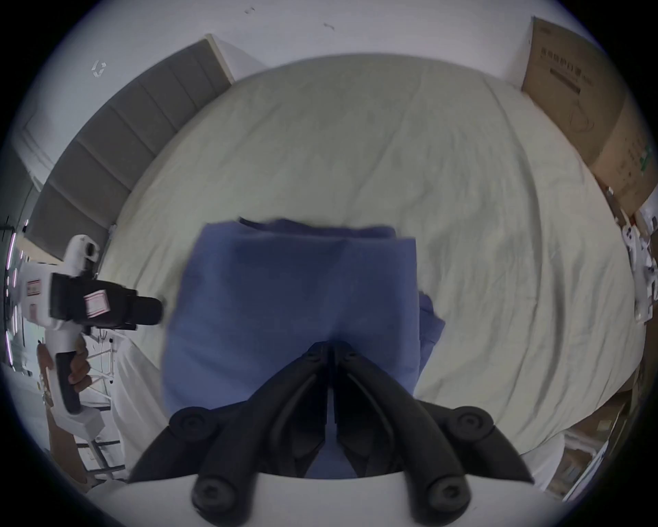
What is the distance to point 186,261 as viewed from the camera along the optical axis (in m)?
0.214

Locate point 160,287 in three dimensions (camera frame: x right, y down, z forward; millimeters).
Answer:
(-241, 33, 210)

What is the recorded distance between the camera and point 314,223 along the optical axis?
0.192 m

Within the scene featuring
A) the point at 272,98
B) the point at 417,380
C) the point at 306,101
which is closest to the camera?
the point at 417,380

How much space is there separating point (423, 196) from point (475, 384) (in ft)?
0.613

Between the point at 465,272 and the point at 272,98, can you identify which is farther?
the point at 272,98

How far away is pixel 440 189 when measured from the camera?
18.1 centimetres

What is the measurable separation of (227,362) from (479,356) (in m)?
0.229

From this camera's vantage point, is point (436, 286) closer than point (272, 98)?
Yes

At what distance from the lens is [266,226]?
203mm

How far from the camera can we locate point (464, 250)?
15.3 cm

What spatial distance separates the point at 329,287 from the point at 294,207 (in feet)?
0.335

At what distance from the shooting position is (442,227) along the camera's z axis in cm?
16.5

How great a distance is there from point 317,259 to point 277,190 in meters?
0.114

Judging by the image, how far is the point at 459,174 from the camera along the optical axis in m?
0.184

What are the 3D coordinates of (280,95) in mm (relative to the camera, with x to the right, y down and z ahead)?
(-123, -422, 360)

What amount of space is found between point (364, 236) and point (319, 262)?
4.7 centimetres

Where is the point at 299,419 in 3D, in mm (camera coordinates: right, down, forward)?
(-12, 61, 60)

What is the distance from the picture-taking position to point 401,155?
0.208 metres

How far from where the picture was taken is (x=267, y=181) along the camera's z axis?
9.11 inches

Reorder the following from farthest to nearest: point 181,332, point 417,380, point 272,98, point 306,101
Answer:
point 272,98
point 306,101
point 181,332
point 417,380

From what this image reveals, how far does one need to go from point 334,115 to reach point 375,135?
9.9 cm

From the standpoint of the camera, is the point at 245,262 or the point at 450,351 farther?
the point at 245,262
